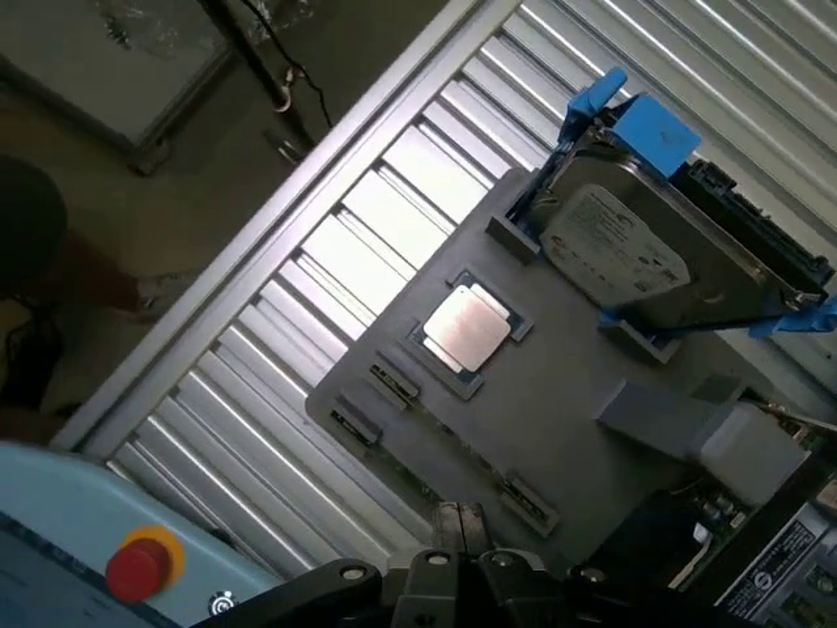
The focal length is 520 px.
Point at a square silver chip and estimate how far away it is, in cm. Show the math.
Pixel: (466, 327)
Endpoints: (440, 357), (494, 299)
Span in the image = √((494 − 440)² + (357 − 299)²) = 79 px
Real span ≈ 4.8 cm
Distance = focal length × real span ÷ span in the image = 520 × 4.8 ÷ 79 = 31.6 cm
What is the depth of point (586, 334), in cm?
32.0
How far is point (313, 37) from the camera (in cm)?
117.1
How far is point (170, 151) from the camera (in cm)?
117.6
